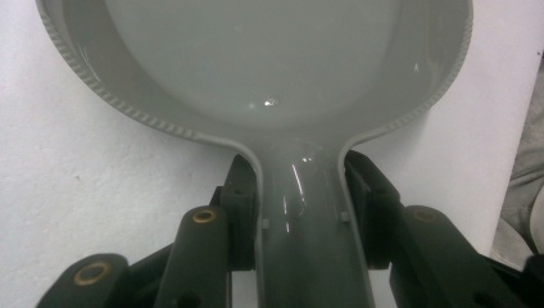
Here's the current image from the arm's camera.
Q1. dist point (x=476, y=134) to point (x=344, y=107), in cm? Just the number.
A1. 8.0

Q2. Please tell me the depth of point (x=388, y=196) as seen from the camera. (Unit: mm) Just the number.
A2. 71

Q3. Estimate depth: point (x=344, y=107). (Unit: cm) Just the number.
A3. 11.8

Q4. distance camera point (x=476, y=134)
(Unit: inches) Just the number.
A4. 5.6

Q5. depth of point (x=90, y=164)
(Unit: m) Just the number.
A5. 0.113

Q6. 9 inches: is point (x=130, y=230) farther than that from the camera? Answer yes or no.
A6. no

